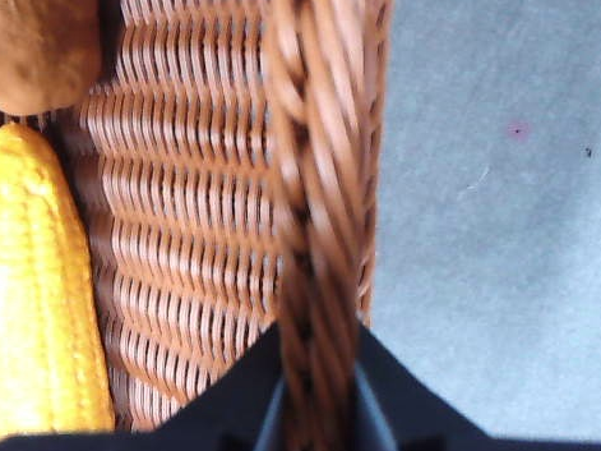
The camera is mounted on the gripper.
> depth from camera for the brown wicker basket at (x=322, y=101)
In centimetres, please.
9.1 centimetres
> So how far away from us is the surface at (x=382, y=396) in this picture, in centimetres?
9.1 centimetres
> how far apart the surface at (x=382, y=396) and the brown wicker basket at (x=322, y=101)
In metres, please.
0.048 metres
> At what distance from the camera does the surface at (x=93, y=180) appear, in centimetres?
20.8 centimetres
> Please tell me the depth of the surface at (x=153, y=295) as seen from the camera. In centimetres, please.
19.7 centimetres
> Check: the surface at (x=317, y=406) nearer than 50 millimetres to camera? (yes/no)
no
